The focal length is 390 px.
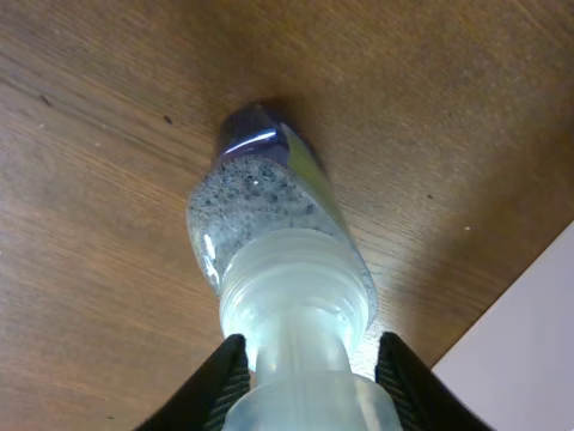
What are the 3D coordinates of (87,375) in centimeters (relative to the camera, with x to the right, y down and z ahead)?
(-13.3, 10.8, 27.0)

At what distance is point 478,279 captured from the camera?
0.840 ft

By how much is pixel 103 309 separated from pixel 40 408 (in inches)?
3.92

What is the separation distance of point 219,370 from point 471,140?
19.8 centimetres

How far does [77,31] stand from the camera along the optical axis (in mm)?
186

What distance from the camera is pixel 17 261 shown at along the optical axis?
233 mm

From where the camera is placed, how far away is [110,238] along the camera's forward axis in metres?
0.230

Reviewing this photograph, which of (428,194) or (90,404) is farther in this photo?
(90,404)

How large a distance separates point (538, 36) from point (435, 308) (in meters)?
0.177

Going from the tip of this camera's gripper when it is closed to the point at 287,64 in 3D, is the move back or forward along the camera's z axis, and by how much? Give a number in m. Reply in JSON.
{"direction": "forward", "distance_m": 0.099}

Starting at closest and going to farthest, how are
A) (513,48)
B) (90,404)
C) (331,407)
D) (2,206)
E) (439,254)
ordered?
1. (331,407)
2. (513,48)
3. (2,206)
4. (439,254)
5. (90,404)

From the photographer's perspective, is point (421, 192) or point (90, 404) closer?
point (421, 192)

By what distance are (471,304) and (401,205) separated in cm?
9.9

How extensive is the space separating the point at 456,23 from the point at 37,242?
10.04 inches

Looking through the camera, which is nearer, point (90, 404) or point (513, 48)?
point (513, 48)

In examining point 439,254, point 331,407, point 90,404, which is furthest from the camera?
point 90,404

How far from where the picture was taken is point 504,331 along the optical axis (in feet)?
0.812

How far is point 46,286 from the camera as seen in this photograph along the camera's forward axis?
240mm

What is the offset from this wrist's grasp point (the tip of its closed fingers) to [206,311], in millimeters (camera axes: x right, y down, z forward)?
(-58, 28, 159)

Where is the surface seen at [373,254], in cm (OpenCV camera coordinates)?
(5.5, 2.5, 24.3)

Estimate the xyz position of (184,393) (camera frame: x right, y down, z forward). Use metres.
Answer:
(-0.017, 0.030, 0.067)

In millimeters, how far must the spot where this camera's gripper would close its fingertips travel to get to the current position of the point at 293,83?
144

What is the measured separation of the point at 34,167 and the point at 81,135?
3.1cm

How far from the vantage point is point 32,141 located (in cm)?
20.5

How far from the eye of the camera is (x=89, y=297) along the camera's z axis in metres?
0.245

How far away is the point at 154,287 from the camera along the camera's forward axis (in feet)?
0.801

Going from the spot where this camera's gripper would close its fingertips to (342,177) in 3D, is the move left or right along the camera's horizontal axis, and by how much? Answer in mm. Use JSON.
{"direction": "right", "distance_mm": 26}
